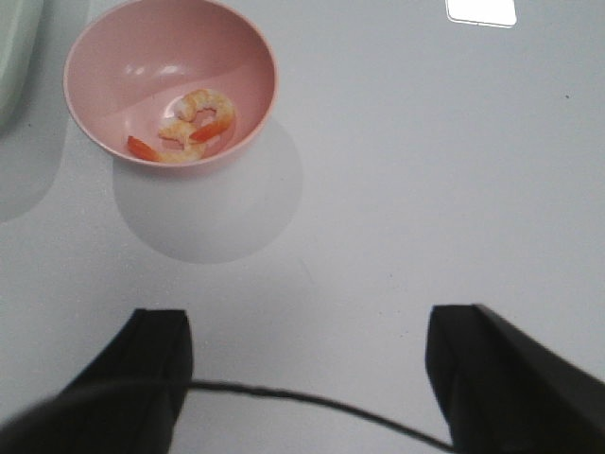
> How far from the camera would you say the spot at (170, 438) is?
The camera is 3.6 inches from the spot at (170, 438).
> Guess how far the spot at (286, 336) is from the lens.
It's roughly 12.1 inches from the lens.
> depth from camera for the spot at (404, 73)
About 15.8 inches.
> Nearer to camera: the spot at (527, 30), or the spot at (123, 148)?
Going with the spot at (123, 148).
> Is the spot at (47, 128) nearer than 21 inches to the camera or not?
yes
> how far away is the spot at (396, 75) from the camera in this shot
It's roughly 15.7 inches from the lens.
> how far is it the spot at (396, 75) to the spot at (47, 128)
About 11.0 inches apart.
